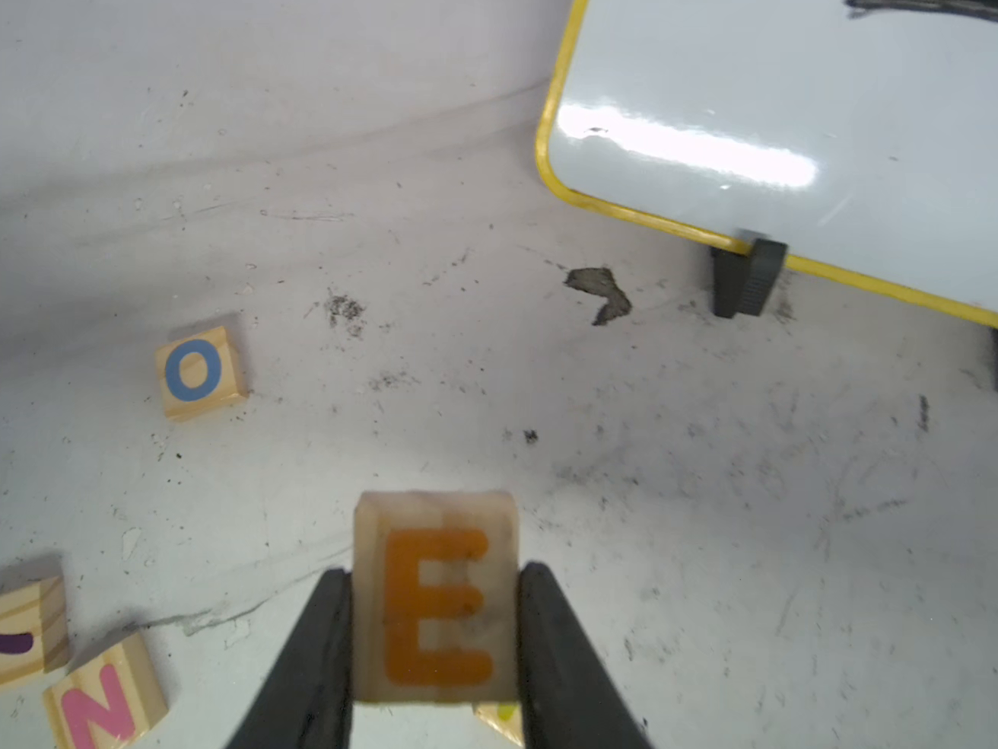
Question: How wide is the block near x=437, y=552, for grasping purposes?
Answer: about 1 inch

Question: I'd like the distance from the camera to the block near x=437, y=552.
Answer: about 3 inches

